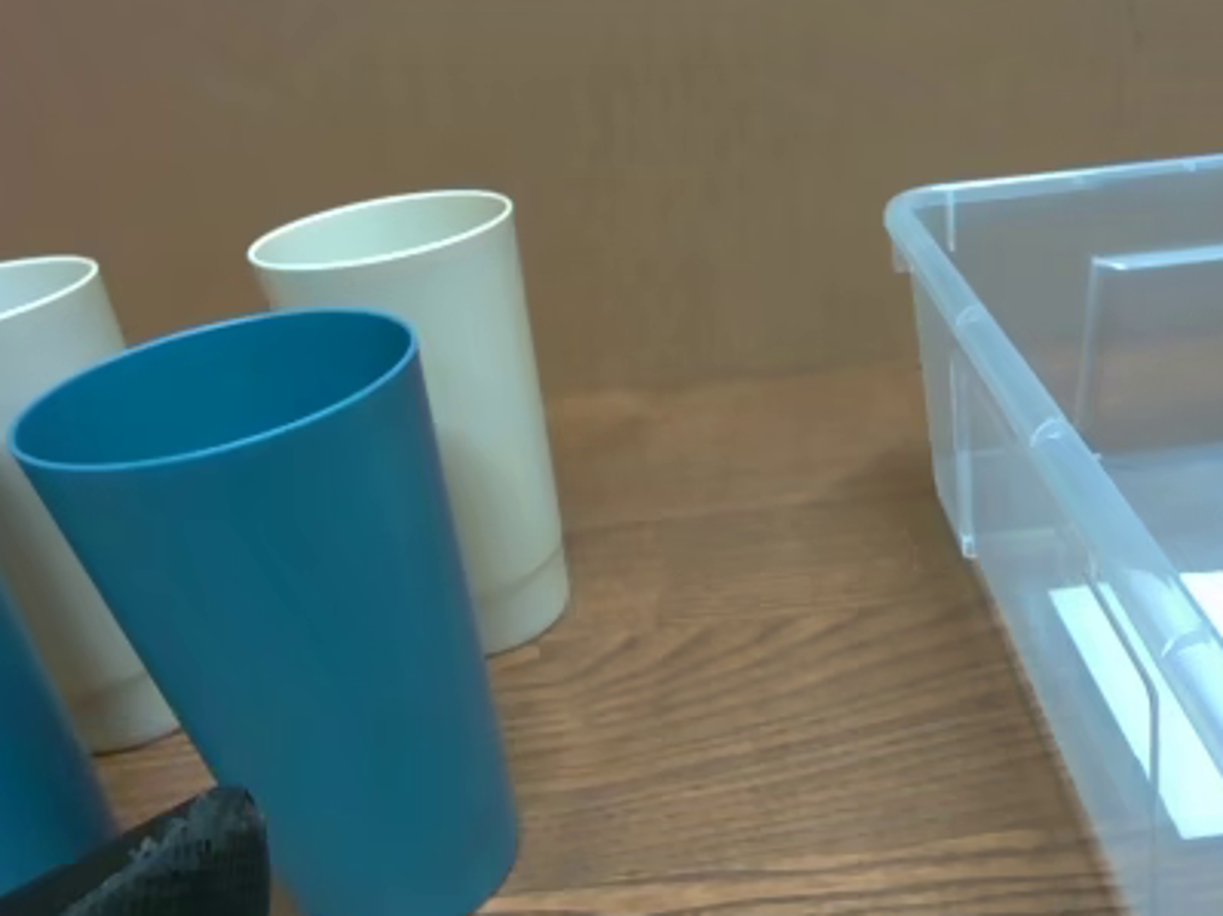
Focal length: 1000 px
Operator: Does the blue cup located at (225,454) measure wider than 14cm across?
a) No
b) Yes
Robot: a
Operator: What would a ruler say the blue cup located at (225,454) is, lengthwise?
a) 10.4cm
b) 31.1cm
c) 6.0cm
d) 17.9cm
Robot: d
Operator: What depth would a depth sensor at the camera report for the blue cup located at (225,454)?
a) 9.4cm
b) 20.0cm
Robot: b
